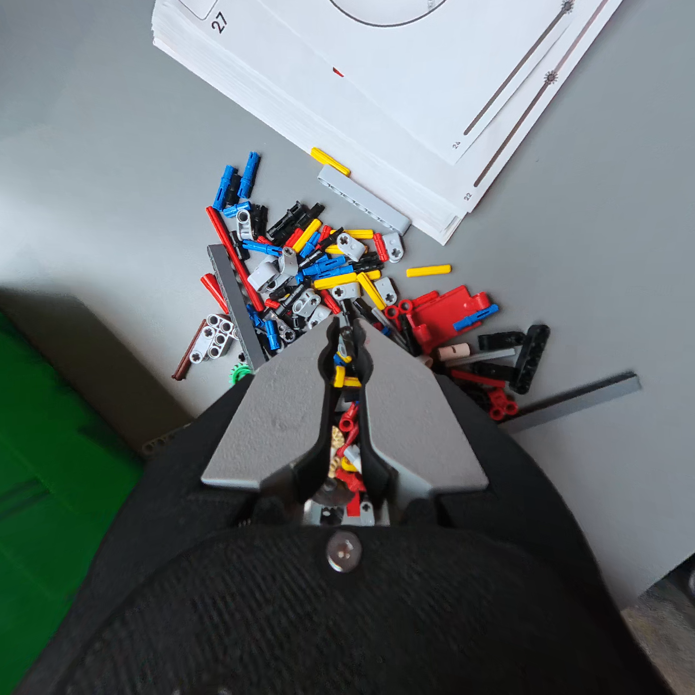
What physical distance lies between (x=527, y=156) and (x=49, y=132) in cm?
26.3

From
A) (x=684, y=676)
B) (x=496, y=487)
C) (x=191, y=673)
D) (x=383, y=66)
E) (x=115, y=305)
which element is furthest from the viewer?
(x=684, y=676)

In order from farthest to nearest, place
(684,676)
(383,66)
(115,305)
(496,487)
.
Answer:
1. (684,676)
2. (115,305)
3. (383,66)
4. (496,487)

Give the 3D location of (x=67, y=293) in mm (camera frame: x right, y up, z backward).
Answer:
(-166, 32, -173)

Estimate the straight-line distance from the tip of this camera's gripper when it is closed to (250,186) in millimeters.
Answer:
90

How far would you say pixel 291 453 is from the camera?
0.230 ft

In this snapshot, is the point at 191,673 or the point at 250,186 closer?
the point at 191,673

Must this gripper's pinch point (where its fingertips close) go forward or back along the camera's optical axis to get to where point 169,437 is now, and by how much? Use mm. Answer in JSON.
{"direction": "forward", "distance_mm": 20}

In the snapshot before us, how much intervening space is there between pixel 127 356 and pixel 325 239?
13.8cm

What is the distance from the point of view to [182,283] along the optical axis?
170 millimetres

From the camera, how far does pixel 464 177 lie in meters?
0.15

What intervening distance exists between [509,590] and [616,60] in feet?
0.78

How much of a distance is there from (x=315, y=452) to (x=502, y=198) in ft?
0.54

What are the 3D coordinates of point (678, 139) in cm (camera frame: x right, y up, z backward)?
(17.0, 10.7, -15.0)

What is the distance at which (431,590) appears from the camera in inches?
1.78

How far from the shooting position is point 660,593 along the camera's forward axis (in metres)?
0.83

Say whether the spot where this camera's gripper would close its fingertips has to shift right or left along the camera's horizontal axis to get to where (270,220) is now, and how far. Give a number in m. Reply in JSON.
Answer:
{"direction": "left", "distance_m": 0.043}

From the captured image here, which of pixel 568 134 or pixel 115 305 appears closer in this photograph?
pixel 568 134

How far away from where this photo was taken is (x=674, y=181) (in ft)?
0.50

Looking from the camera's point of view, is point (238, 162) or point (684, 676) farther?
point (684, 676)

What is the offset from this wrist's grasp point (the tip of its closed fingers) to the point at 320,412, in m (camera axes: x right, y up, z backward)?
(-0.007, -0.033, 0.071)

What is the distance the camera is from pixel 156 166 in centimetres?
16.3

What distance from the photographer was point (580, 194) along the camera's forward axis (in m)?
0.15

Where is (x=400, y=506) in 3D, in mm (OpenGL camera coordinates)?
(13, -39, -71)

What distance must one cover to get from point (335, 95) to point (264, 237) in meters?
0.08

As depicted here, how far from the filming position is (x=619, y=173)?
0.15 meters

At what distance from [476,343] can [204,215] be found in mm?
171
